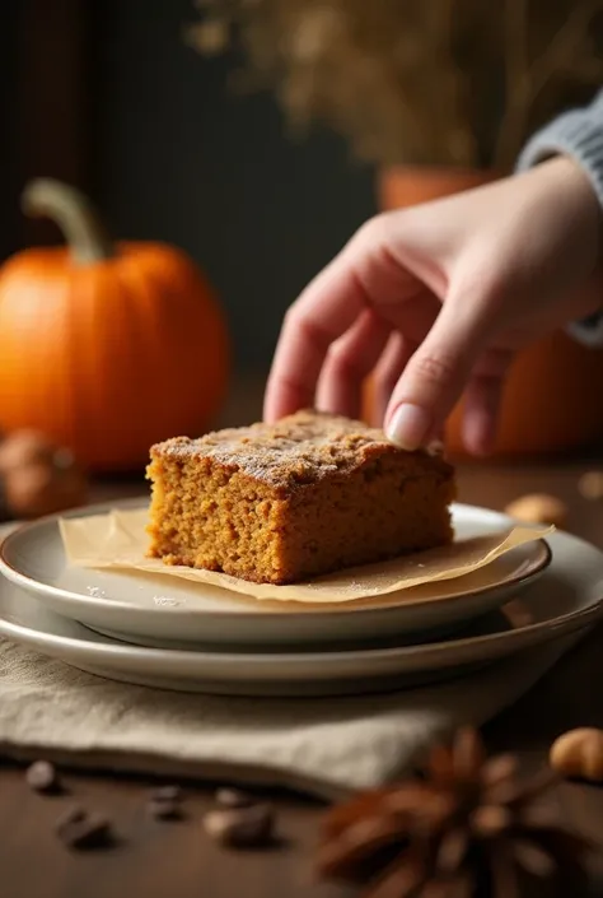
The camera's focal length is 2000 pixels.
From the camera, how far is the slice of cake?
a) 1.249 m
b) 0.598 m

b)

From the camera, how far is pixel (289, 479)?
a) 0.596 m
b) 0.349 m

a)

From the camera, how far is pixel (408, 614)?
a) 0.552 m
b) 1.164 m

a)

From the camera, how far is pixel (216, 596)?
a) 0.320 m
b) 0.585 m

b)

From the camera, how far is pixel (445, 721)?
a) 5.128 m
b) 2.412 m
c) 1.134 m
d) 0.534 m

d)

Distance of the slice of cake at (295, 498) relative to pixel (408, 614)?
a) 0.043 m
b) 0.029 m
c) 0.020 m
d) 0.063 m

d)

